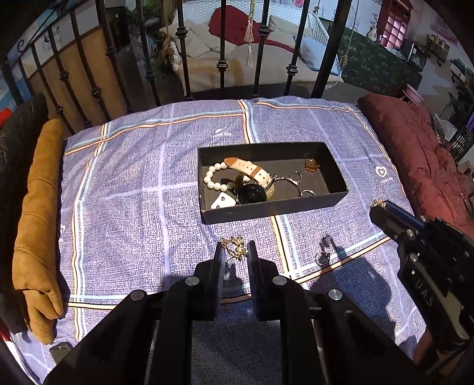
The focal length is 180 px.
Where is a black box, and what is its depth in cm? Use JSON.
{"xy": [280, 159], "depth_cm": 28.9}
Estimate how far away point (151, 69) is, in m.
0.414
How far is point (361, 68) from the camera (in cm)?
137.9
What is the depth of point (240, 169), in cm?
20.9
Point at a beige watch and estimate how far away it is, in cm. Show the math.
Location: (254, 171)
Endpoints: (232, 157), (274, 192)
Size in the image = √((274 − 232)² + (192 − 157)²) = 55 px
True size ≈ 6.7 cm
Depth = focal length × true size / size in the image = 180 × 6.7 / 55 = 21.9 cm
